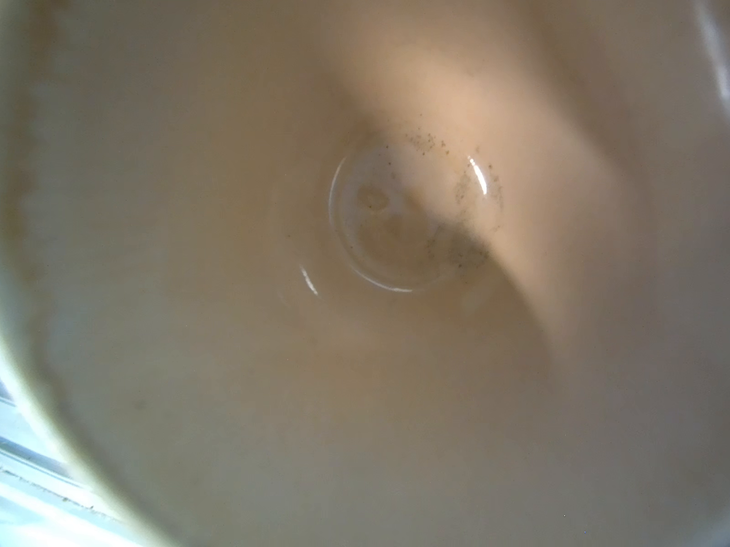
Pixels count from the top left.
Looking at point (x=432, y=157) and point (x=23, y=474), the camera sits closer to point (x=432, y=157).
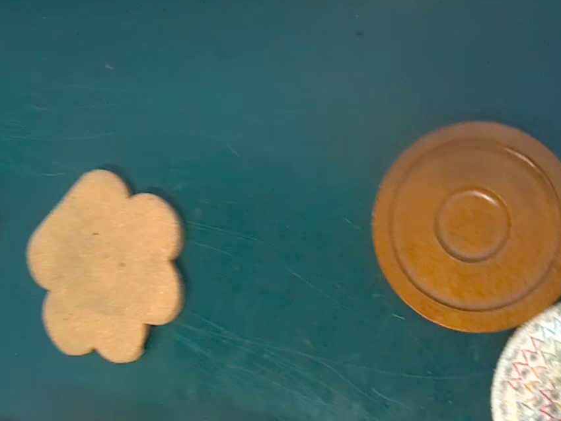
Looking at point (x=542, y=82) and point (x=189, y=73), the camera sits closer to point (x=542, y=82).
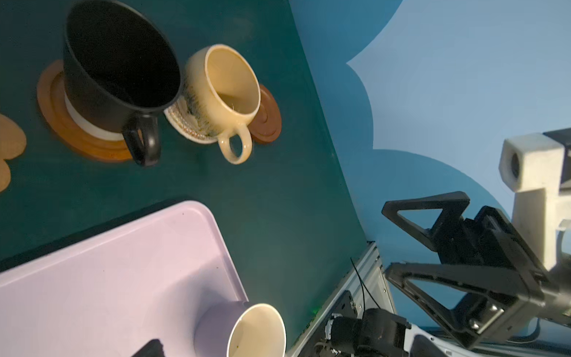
Looking at point (x=386, y=214) and point (x=283, y=135), the camera sits closer to point (x=386, y=214).
